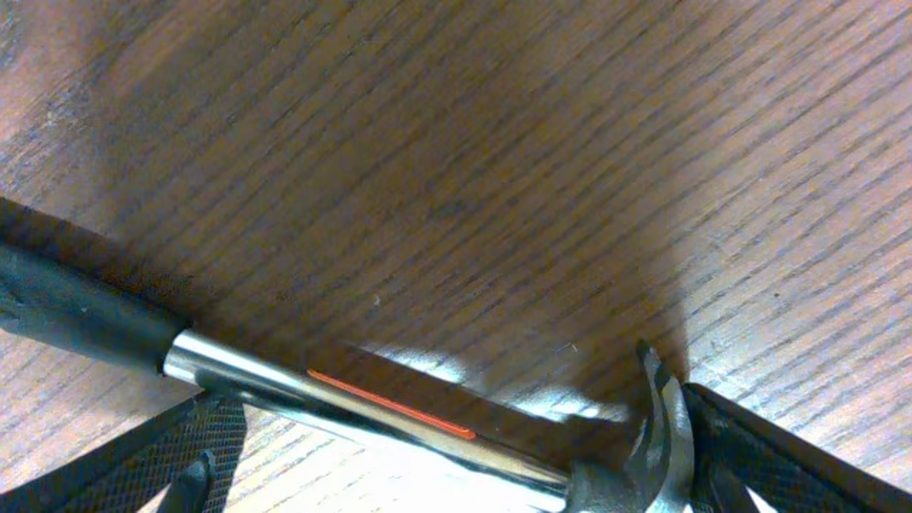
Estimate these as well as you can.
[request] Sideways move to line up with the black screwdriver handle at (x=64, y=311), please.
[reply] 7.1 centimetres left
